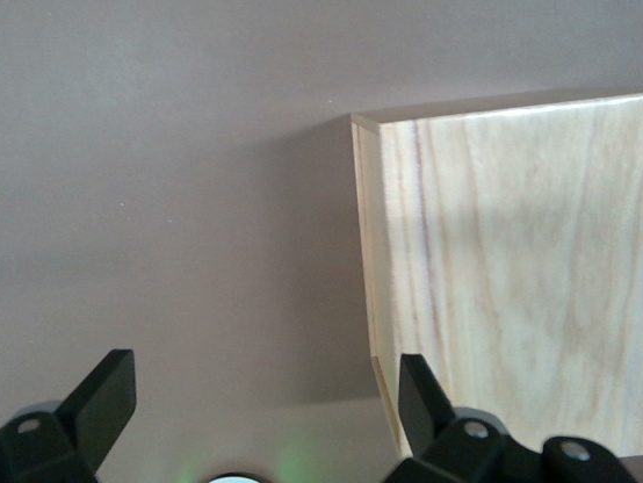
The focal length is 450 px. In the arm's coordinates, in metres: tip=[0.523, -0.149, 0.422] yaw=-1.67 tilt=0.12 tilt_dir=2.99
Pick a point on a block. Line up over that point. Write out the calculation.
Block: pixel (513, 209)
Spot straight below the gripper: (290, 190)
Gap right in the picture: about 0.190 m
Gap up in the picture: about 0.015 m (measured parallel to the ground, though from here the point appears below the landing spot)
Picture right, in the arm's axes = (cos(yaw), sin(yaw)) = (cos(-1.67), sin(-1.67)) = (-0.099, -0.995)
Picture up, in the arm's axes = (-sin(yaw), cos(yaw)) = (0.995, -0.099)
Move = gap right * picture right + gap up * picture up = 0.190 * (-0.099, -0.995) + 0.015 * (0.995, -0.099) = (-0.004, -0.191) m
New position = tip + move = (0.523, -0.149) + (-0.004, -0.191) = (0.519, -0.340) m
Distance to move = sqrt((-0.004)^2 + (-0.191)^2) = 0.191 m
Already lined up (within 0.02 m)? 0.191 >= 0.02, so no
